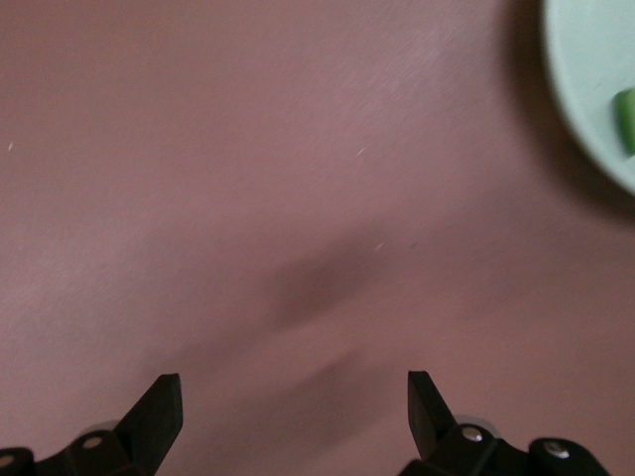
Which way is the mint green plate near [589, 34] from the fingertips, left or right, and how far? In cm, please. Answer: right 14.2 centimeters
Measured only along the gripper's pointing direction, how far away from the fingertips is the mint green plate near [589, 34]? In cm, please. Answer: approximately 3.7 centimeters
